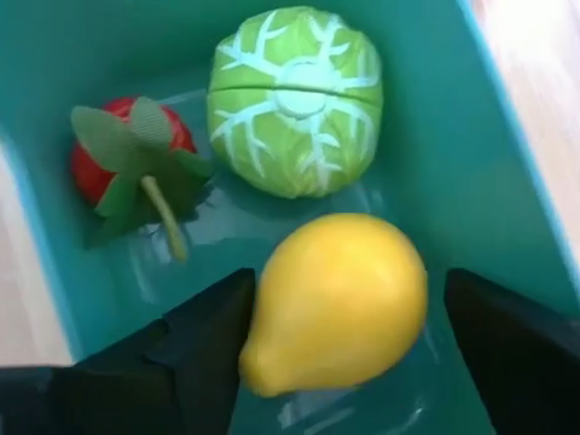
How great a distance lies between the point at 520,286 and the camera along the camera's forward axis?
0.295 ft

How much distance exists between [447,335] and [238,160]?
86 mm

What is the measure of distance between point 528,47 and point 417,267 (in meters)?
0.13

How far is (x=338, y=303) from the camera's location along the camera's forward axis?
0.09m

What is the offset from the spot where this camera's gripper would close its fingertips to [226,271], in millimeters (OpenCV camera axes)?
(-38, -3, 15)

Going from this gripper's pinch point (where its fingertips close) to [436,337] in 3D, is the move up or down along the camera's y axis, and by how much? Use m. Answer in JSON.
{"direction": "down", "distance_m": 0.020}

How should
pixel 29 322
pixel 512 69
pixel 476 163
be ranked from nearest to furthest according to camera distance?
pixel 476 163 → pixel 29 322 → pixel 512 69

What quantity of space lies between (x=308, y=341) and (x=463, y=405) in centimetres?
6.2

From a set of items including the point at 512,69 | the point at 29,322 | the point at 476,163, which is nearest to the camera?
the point at 476,163

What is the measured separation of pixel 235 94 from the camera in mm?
97

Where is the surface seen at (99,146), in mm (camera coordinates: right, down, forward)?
(-42, -16, 90)

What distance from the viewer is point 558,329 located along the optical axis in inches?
2.62

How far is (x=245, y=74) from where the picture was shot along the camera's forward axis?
9.6cm

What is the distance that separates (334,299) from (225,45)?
7.0 cm

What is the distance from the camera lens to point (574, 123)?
0.16 meters

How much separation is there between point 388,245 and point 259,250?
0.154 ft

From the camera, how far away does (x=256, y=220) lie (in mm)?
127

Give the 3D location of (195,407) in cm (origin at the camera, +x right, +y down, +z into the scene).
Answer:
(-1.6, 3.3, 6.9)

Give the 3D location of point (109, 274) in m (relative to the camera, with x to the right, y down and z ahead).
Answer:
(-0.050, 0.016, 0.113)

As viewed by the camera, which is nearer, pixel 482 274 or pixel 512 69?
pixel 482 274

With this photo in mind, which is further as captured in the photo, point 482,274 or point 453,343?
point 453,343

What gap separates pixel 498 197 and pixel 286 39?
6.4 centimetres

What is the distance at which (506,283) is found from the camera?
0.09m

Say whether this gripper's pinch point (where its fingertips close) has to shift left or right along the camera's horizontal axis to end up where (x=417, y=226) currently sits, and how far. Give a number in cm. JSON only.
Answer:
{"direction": "right", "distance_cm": 2.2}

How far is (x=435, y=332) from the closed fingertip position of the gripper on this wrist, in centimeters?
4.1

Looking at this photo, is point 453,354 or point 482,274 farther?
point 453,354

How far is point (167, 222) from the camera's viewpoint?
0.334ft
